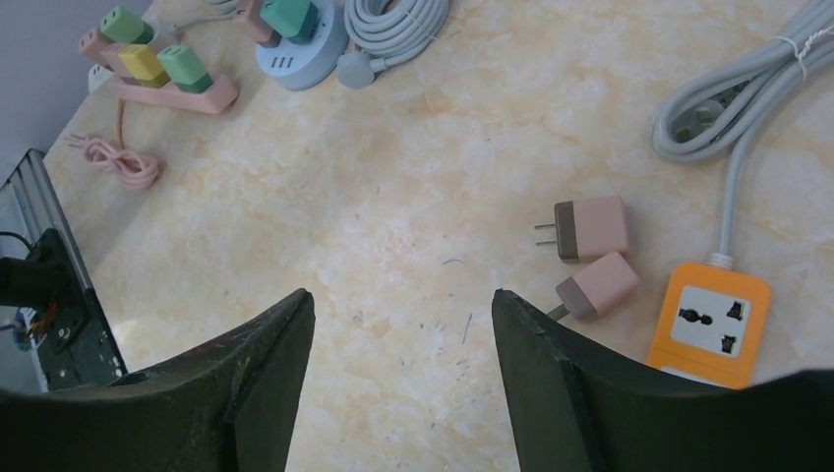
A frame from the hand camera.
In a horizontally flipped, selfie-style version of this photo, is the teal plug near (x=290, y=24) on the right or left? right
If this scene were split into depth-ordered layers for compositing, would the layer for the socket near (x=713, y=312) sit below the layer for the teal plug near (x=290, y=24)? no
If the teal plug near (x=290, y=24) and the pink plug near (x=592, y=290) traded places in a tray, with the pink plug near (x=592, y=290) moving to where the teal plug near (x=290, y=24) is, which way in the image would the pink plug near (x=592, y=290) move, right or left? left
Is it true that the socket is anywhere but the left half of the image? yes
When the gripper slides sideways to push the socket, which side of the gripper trails, right or left, from the camera's view? left
If this photo were converted to a disparity image with closer points shown lighter, which would be darker, the socket or the teal plug near (x=290, y=24)? the teal plug
